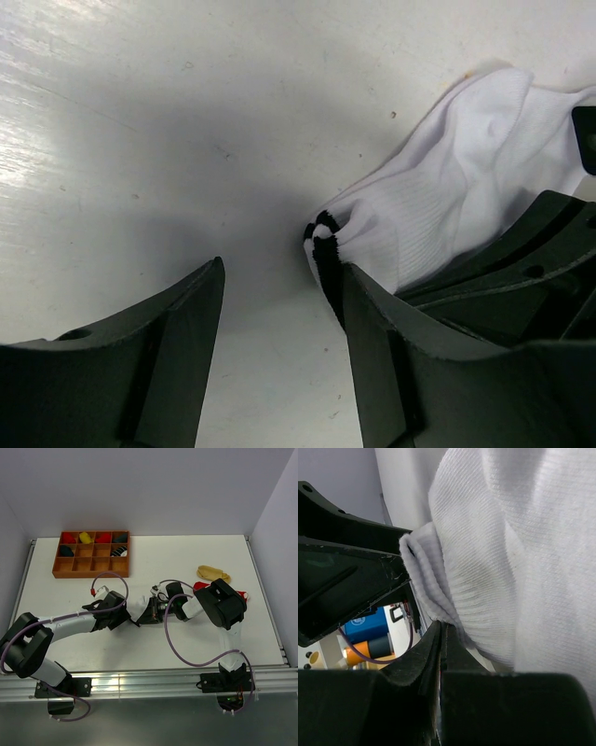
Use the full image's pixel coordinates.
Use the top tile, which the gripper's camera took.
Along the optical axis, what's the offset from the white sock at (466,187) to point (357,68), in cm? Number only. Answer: -5.0
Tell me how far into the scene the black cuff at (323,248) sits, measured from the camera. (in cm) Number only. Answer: 15.8
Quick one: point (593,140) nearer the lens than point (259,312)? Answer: No.
